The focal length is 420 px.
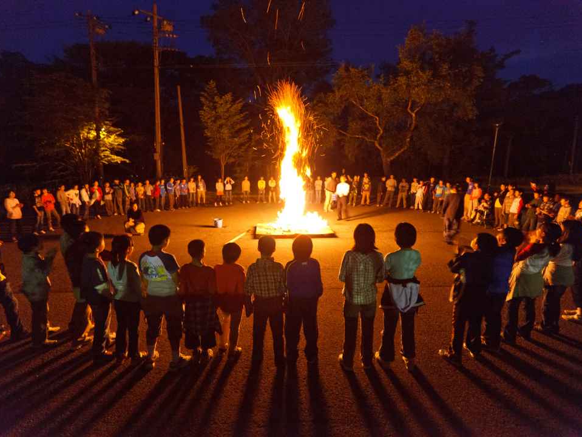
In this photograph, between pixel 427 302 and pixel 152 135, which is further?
pixel 152 135

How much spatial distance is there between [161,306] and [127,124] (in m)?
30.6

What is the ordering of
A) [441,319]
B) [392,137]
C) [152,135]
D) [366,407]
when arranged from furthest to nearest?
[152,135], [392,137], [441,319], [366,407]

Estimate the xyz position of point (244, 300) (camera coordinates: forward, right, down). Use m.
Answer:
(5.21, -0.58, 1.02)

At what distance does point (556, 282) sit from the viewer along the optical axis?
6252 mm

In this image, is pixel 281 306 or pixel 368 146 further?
pixel 368 146

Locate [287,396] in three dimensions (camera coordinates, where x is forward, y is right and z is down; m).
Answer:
(4.62, -0.04, 1.95)

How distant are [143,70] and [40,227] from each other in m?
21.9

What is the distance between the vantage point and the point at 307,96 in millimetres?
32900

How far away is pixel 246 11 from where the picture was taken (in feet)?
105

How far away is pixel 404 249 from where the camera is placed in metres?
5.05

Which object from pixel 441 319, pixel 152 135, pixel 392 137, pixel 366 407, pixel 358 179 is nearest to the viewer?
pixel 366 407

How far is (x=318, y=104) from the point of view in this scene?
92.2 feet

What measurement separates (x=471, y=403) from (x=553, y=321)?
2.73 metres

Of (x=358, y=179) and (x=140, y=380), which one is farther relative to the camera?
(x=358, y=179)

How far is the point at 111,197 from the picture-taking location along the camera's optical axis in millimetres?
19252

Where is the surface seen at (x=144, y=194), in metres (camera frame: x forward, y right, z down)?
(20.46, -7.14, -1.15)

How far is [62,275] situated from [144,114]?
25.9 metres

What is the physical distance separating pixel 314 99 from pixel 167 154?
12.9 meters

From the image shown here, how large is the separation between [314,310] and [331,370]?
2.54ft

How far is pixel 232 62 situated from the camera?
3322 cm

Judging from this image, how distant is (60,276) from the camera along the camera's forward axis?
30.4ft

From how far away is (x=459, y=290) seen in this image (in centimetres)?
538
